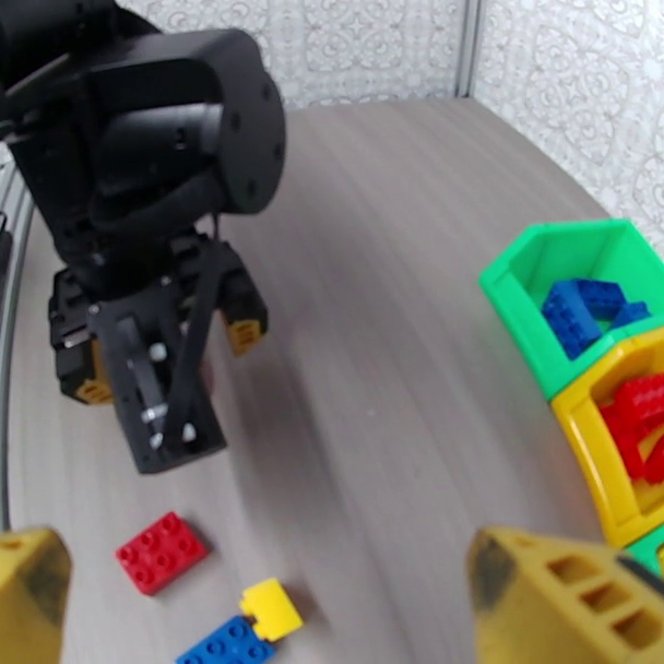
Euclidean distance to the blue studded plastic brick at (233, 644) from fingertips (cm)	16.3
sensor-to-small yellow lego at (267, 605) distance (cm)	20.6
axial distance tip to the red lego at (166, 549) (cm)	9.7
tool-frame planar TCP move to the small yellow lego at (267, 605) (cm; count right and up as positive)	[-0.5, -13.4]
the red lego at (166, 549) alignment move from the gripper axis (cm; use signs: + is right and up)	[-6.3, -13.3]
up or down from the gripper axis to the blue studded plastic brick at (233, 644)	down
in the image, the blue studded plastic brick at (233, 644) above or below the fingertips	below
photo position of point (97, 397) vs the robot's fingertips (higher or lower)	higher
